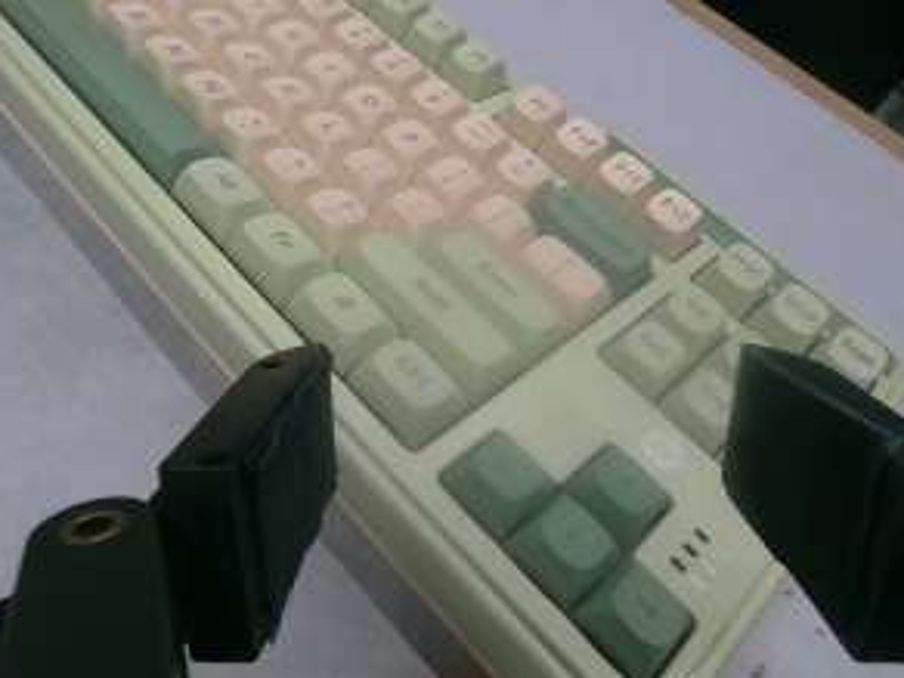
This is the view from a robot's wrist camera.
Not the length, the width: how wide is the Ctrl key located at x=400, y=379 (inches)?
0.9
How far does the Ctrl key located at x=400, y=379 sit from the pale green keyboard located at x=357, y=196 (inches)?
2.5
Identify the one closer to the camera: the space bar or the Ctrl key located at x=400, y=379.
Ctrl key
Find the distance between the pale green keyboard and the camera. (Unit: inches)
7.1
